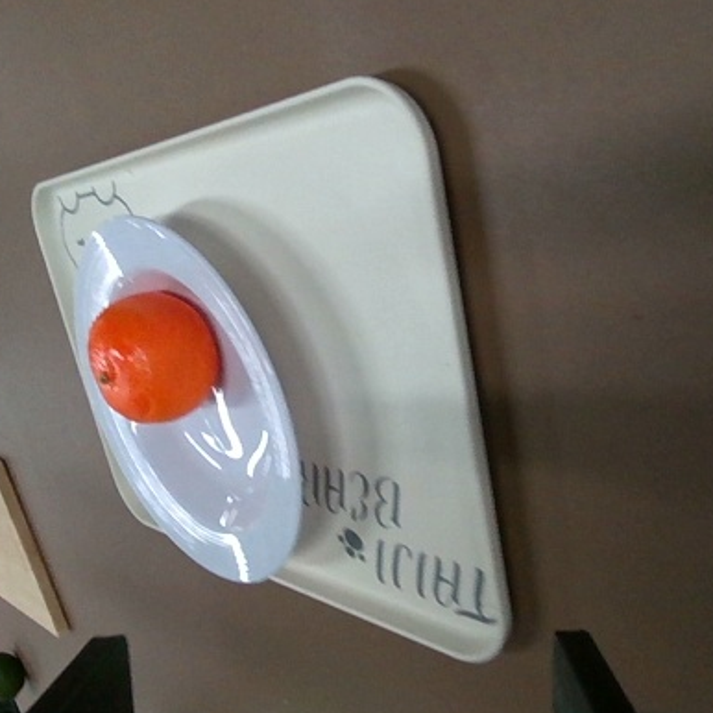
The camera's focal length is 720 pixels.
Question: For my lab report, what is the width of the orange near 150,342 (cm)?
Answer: Something like 6.8 centimeters.

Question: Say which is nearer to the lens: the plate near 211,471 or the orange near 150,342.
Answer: The orange, by the look of it.

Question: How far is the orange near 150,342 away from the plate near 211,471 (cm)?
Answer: Roughly 13.3 centimeters.

